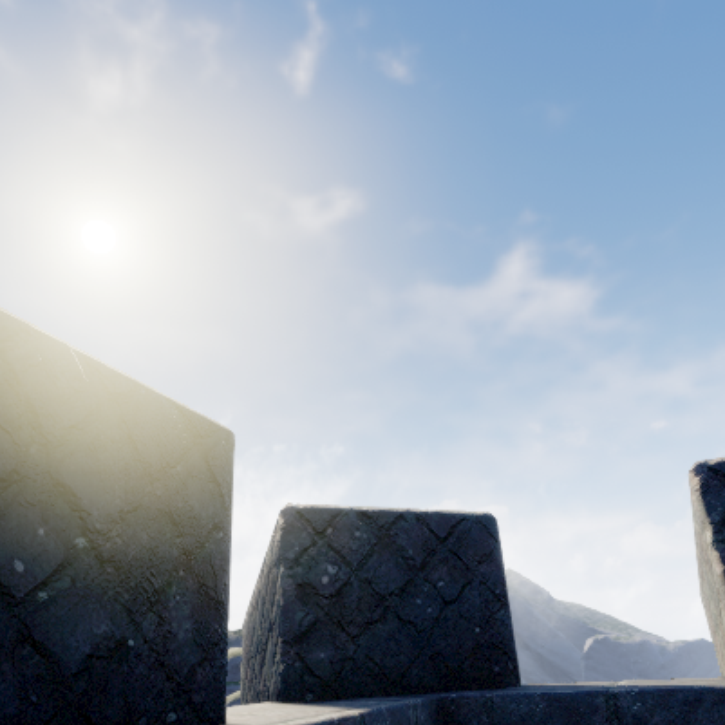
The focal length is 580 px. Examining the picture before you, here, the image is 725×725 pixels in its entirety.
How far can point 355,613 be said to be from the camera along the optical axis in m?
2.90

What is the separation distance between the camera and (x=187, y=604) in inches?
64.4

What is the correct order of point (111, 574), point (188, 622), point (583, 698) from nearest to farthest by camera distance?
point (111, 574) → point (188, 622) → point (583, 698)

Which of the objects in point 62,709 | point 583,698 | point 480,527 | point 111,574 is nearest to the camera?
point 62,709

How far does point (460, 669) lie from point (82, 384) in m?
2.48

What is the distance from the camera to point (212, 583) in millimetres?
1763

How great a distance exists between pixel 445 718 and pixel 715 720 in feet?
3.56

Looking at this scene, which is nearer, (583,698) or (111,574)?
(111,574)

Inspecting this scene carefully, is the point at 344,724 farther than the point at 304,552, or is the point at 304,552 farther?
the point at 304,552

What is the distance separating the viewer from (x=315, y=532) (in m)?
3.04

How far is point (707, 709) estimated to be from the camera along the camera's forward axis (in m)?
2.14

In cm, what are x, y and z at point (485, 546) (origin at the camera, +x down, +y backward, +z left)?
(112, -336, -73)

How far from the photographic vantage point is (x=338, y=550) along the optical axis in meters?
3.04

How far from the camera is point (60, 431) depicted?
4.66ft

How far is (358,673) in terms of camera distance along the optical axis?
2.76 metres

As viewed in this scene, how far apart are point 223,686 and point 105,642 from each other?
0.49 meters

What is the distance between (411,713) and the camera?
2.21 metres

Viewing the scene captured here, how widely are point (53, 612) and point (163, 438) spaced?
0.60 meters

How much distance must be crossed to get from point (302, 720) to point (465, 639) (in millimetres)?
1657

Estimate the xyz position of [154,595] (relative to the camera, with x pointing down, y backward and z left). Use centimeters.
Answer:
(66, -154, 58)

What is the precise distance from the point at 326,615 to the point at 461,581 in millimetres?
834

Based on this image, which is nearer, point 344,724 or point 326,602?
point 344,724

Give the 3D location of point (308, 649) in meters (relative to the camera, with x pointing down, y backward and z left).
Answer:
(1.45, -2.74, 0.27)
